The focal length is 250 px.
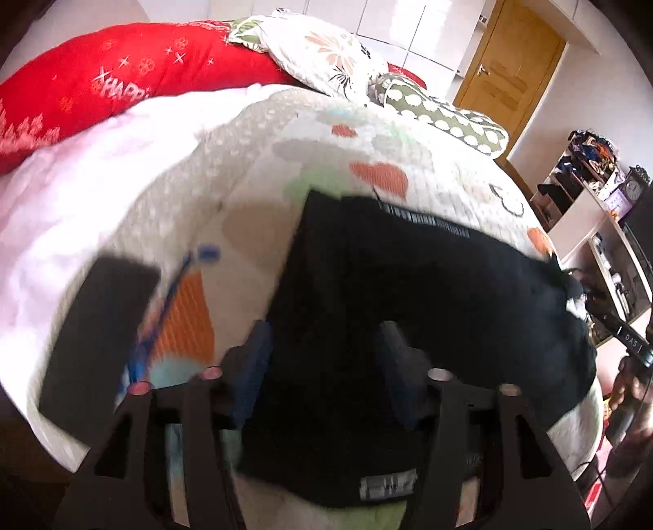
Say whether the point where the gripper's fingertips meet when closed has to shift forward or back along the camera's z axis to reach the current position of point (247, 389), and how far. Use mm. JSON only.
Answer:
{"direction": "back", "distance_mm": 57}

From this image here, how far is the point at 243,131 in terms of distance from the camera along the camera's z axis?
0.339m

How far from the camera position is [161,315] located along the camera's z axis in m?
0.160

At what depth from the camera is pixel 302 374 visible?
0.512ft

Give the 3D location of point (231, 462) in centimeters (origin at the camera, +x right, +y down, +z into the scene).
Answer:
(-5.7, 12.1, 11.2)

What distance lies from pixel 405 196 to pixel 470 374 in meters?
0.240

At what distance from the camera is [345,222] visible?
0.803 ft

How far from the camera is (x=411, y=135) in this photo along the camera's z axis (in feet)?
1.491

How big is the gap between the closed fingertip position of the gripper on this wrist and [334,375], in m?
0.048

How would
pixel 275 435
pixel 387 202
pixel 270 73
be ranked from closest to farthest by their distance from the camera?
1. pixel 275 435
2. pixel 387 202
3. pixel 270 73

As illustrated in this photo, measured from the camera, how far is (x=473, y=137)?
21.64 inches

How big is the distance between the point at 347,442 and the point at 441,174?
43.2cm

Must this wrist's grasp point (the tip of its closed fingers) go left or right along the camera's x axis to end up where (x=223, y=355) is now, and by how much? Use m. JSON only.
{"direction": "left", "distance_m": 0.068}

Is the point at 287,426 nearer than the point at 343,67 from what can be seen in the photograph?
Yes

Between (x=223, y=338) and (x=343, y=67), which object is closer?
(x=223, y=338)

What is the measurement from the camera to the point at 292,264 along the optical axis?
0.211 meters

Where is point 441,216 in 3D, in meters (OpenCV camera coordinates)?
(0.160, -0.068, 0.309)

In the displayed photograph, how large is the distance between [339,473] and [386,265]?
0.172 metres

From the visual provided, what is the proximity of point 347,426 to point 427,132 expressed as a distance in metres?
0.617

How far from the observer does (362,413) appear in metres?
0.145

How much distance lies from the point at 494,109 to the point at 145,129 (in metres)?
3.160

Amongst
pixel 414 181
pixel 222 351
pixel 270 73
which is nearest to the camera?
pixel 222 351

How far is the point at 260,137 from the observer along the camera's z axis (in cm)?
33.9

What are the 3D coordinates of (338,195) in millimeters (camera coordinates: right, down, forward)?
(17, -83, 288)

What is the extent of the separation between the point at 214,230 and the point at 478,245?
0.993ft

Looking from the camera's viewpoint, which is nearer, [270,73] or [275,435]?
[275,435]

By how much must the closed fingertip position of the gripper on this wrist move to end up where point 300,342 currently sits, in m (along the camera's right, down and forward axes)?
(-0.016, 0.019, 0.039)
